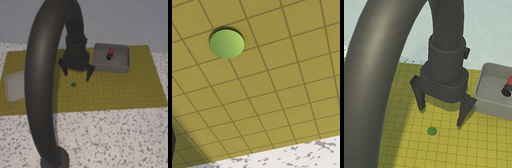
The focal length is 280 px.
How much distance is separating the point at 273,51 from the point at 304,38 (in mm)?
20

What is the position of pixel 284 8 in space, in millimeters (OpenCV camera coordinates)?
(15, -41, 152)

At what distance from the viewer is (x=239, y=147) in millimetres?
239

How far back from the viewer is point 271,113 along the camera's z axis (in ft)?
0.692

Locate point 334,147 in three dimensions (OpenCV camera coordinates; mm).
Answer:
(69, 56, 247)

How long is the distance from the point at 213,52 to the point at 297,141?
0.376 feet

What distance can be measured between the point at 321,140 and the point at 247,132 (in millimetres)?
65

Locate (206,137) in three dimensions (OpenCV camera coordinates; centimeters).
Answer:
(-4.1, 4.4, 22.9)

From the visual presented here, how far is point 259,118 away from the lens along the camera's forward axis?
0.214 metres

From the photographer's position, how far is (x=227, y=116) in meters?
0.211

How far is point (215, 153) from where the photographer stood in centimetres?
24.4

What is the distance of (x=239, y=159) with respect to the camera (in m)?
0.255

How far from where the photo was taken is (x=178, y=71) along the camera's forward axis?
0.179 m

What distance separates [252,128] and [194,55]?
0.082 metres

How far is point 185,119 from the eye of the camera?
21.2 cm

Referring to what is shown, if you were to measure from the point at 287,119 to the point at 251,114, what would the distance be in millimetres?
29

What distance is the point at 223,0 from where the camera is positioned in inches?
5.78
